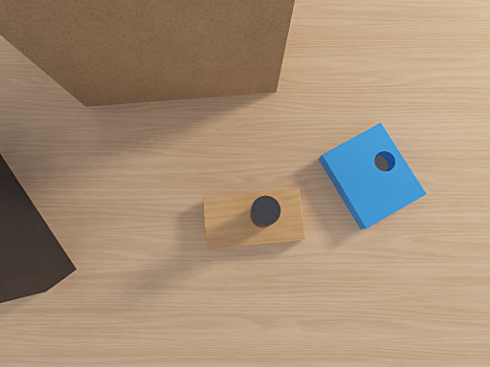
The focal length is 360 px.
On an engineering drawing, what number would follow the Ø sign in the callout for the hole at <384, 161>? 0.7 inches
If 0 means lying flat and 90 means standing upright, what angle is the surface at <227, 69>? 90°
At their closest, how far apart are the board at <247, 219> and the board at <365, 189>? 1.2 inches
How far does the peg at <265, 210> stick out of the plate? 1.6 inches
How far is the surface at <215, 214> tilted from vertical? 90°
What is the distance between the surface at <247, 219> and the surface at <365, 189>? 3.8 inches
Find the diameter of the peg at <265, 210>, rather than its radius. 0.8 inches
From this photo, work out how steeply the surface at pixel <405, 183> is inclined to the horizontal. 0°
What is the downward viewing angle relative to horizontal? 81°
